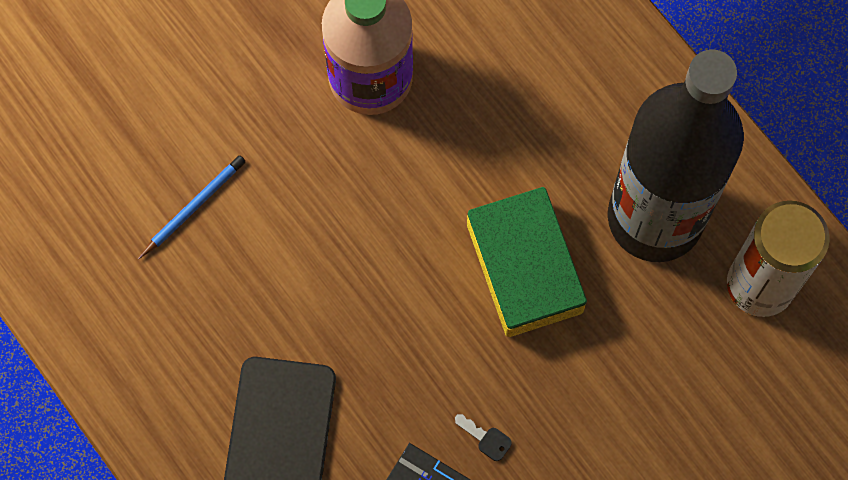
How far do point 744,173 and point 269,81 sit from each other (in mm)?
382

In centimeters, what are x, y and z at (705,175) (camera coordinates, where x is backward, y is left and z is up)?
(-127.3, -19.0, 4.4)

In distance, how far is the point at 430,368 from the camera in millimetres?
1435

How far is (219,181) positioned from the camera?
1470 millimetres

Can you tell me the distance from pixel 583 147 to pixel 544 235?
95 millimetres

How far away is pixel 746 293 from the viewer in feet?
4.612

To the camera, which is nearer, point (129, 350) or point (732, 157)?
point (732, 157)

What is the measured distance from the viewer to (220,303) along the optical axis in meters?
1.449

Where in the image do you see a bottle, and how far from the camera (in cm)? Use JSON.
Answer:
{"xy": [368, 53], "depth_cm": 138.8}

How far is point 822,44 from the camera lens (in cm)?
226.4

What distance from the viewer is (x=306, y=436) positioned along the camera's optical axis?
141.1cm

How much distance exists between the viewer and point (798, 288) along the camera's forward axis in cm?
137.8

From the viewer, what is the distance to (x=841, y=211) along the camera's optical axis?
220.4cm

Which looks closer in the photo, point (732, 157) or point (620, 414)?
point (732, 157)

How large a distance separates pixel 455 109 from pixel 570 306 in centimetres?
19.3

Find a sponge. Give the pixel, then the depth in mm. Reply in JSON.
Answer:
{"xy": [526, 262], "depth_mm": 1425}

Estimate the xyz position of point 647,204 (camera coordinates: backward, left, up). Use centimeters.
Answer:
(-134.1, -15.9, 2.5)

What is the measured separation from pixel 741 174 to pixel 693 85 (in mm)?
313

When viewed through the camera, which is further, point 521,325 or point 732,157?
point 521,325
